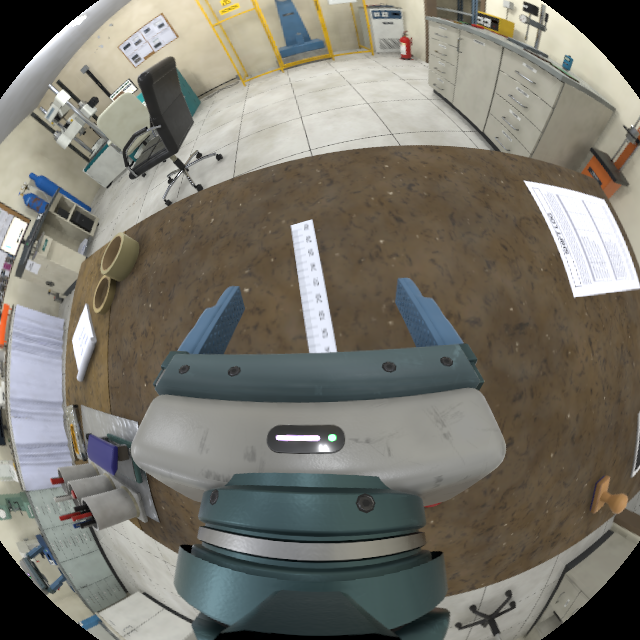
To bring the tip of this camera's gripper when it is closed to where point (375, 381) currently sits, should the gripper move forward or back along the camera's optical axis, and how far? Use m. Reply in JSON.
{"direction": "back", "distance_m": 0.096}

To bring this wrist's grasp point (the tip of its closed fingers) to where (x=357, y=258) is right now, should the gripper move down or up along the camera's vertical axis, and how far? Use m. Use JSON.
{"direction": "up", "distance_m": 0.054}

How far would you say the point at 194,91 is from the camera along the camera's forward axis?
88.51 inches

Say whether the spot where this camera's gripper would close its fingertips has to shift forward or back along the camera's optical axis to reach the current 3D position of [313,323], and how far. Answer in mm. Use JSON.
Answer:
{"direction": "forward", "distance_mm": 99}

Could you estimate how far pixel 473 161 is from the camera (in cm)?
26.5

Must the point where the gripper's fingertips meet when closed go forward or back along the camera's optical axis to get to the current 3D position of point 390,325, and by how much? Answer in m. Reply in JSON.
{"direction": "forward", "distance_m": 0.081}

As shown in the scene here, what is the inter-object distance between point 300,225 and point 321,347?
165mm

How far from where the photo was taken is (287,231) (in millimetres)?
300

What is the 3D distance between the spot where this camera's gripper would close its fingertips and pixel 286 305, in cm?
11.9

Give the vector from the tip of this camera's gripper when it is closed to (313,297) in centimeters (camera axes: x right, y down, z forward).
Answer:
(-0.6, -0.7, 10.6)

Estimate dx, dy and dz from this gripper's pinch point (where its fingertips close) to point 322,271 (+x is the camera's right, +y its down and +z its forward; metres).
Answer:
(0.004, -0.039, 0.112)

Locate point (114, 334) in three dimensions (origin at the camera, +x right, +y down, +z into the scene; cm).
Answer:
(-42.5, 3.0, 35.3)

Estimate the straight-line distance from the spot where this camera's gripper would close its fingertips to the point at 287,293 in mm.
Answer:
123

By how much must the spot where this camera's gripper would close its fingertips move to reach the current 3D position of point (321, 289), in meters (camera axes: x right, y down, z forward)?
(0.003, -0.016, 0.106)

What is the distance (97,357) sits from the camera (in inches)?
14.13

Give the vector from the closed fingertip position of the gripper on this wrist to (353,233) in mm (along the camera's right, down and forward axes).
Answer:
(43, -89, 115)

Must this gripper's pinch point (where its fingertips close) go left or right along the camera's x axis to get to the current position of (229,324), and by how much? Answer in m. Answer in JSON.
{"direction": "left", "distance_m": 0.056}

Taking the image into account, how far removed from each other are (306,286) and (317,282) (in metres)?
0.014

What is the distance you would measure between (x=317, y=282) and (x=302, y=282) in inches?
0.72

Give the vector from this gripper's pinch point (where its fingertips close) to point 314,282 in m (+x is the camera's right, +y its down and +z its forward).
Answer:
(-0.005, -0.025, 0.110)
